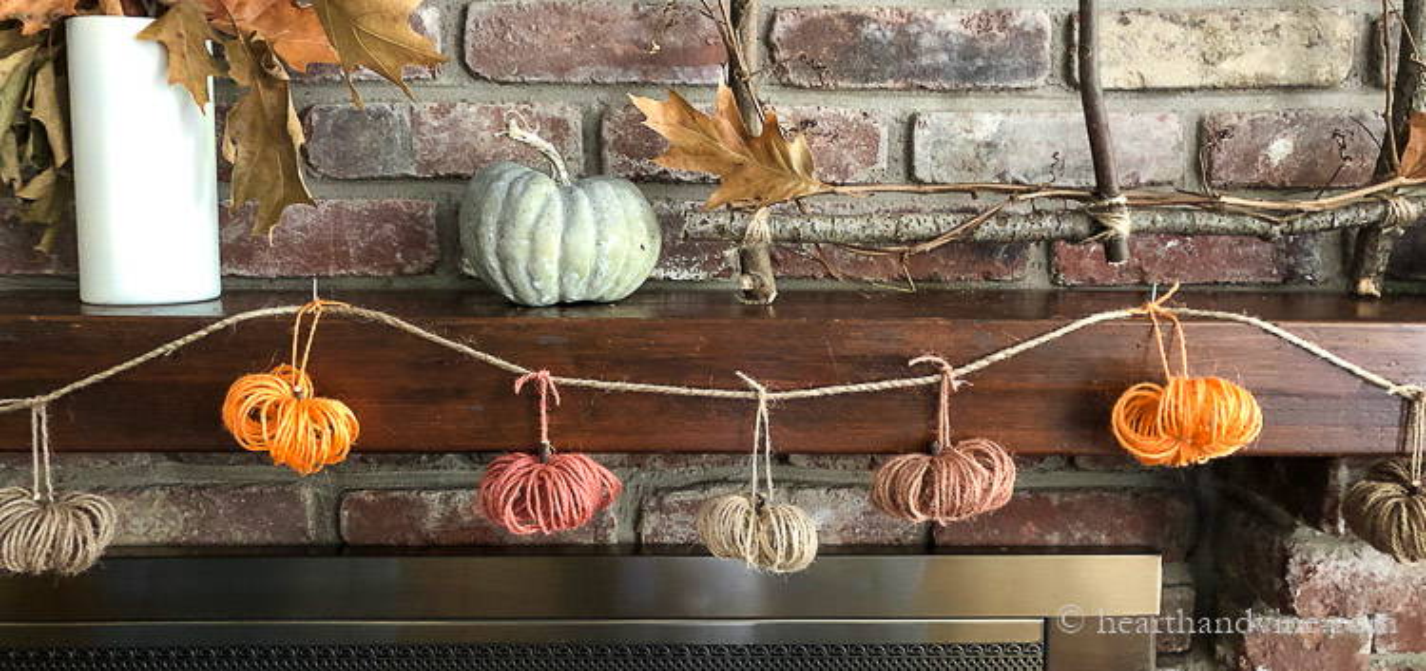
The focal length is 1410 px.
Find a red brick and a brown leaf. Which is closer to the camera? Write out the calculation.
Red brick: pixel (818, 126), depth ~ 103.2 cm
Brown leaf: pixel (263, 135), depth ~ 92.8 cm
Comparison: 92.8 < 103.2
Closer to the camera: brown leaf
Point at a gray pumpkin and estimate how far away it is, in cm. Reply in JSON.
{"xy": [556, 234], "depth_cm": 89.8}
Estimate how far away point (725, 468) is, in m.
1.098
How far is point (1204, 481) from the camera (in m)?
1.107
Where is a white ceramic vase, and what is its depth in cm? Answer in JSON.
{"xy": [141, 170], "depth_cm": 91.7}
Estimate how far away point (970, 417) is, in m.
0.886
